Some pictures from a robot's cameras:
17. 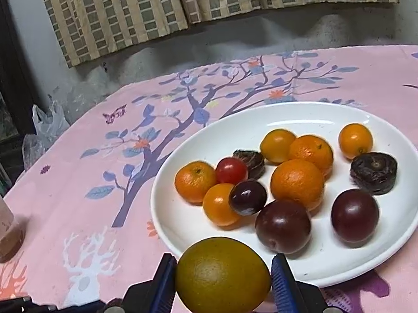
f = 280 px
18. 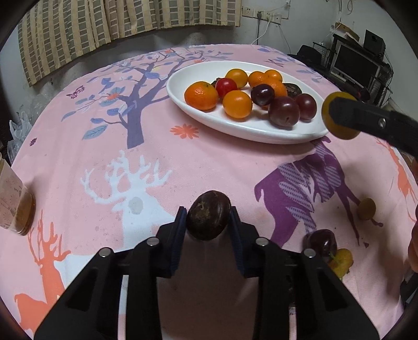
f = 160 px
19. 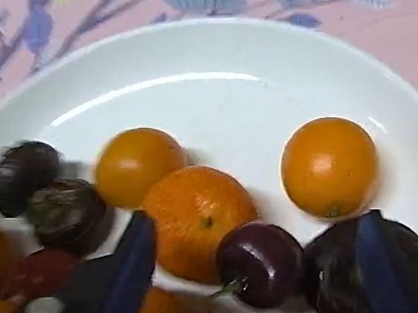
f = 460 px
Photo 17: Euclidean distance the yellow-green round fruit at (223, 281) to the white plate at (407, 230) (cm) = 13.5
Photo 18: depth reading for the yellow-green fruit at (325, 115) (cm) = 8.7
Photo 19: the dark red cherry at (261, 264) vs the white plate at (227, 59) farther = white plate
